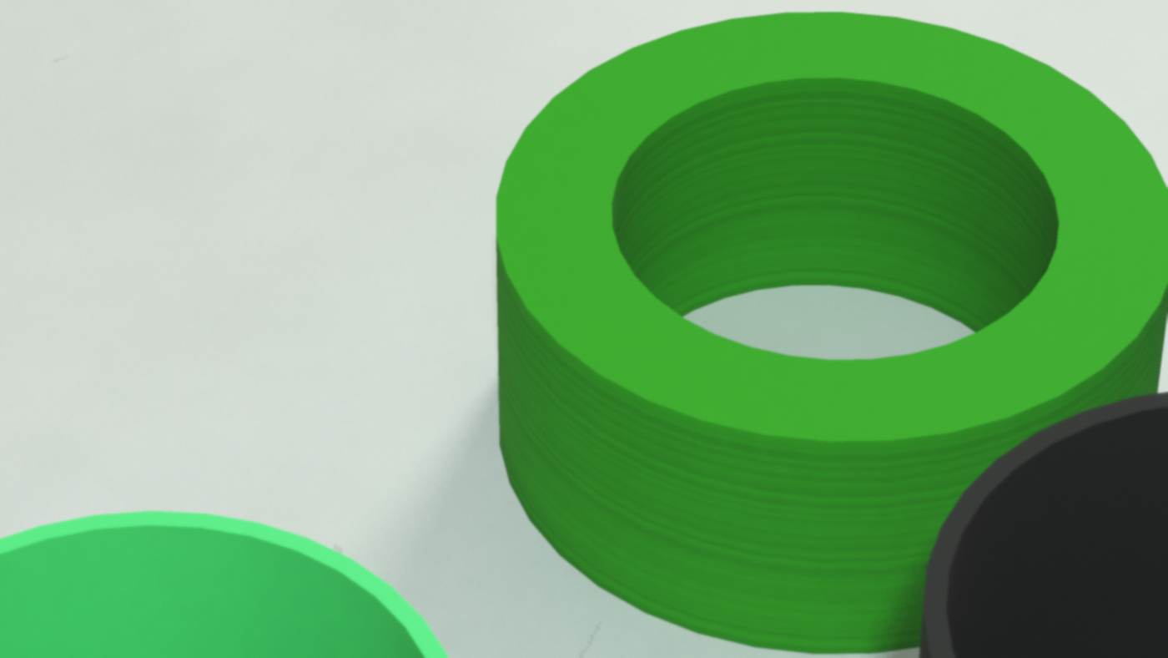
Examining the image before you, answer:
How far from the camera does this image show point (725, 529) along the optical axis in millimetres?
660

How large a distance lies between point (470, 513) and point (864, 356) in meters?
0.08

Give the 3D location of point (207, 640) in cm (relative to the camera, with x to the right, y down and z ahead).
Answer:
(-5.5, 4.6, 59.3)

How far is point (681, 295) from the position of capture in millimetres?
736

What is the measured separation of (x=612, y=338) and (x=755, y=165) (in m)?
0.08

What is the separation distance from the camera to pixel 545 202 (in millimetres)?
688

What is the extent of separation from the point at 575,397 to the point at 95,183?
5.70 inches

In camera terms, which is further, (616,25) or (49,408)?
(616,25)

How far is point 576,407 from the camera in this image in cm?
66.5

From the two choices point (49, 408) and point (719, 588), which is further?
point (49, 408)

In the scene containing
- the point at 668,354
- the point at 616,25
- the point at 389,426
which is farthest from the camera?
the point at 616,25

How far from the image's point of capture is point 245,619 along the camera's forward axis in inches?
23.17

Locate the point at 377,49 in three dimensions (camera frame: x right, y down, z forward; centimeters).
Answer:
(-4.1, -5.5, 80.1)

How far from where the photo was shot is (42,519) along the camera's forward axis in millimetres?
698

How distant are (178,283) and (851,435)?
0.16m

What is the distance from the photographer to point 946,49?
72.1 cm

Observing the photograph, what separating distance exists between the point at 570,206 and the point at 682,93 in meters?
0.04

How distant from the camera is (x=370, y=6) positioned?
31.98 inches

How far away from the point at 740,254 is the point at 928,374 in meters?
0.09

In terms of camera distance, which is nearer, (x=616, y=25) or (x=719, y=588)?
(x=719, y=588)

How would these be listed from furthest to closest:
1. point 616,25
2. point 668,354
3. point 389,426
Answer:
point 616,25 → point 389,426 → point 668,354

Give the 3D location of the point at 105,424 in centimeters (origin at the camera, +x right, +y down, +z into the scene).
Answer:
(-8.5, 1.7, 71.7)

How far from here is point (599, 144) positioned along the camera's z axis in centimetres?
70.0
